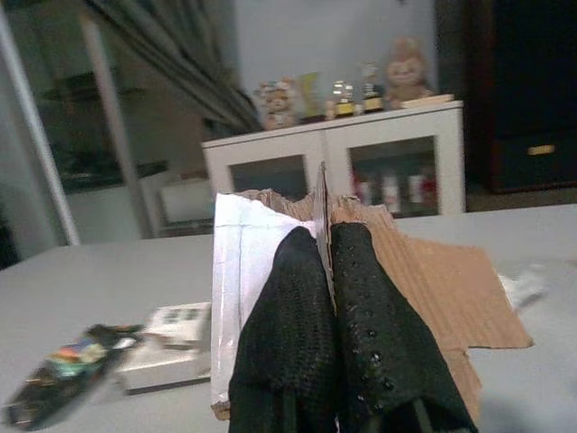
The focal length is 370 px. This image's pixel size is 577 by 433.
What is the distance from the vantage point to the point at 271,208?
0.135 m

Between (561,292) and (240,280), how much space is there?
39.2cm

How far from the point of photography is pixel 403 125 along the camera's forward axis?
0.990 m

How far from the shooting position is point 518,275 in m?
0.417

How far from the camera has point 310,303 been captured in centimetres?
6.6

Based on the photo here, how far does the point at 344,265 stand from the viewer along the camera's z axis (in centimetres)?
7.6

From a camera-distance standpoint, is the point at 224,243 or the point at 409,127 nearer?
the point at 224,243

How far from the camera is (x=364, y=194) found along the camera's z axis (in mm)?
1122

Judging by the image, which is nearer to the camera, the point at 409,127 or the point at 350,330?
the point at 350,330

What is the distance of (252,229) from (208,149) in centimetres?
104.0

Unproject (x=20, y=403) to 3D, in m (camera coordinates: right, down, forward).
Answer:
(-0.236, 0.165, 0.317)

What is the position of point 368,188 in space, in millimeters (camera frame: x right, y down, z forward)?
(237, -79, 1121)

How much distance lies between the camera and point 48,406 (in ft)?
1.056

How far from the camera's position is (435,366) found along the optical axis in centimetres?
6.0

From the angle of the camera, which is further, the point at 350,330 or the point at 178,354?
the point at 178,354

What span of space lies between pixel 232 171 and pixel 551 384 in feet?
3.212

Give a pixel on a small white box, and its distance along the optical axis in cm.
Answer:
(171,347), 34.8 cm
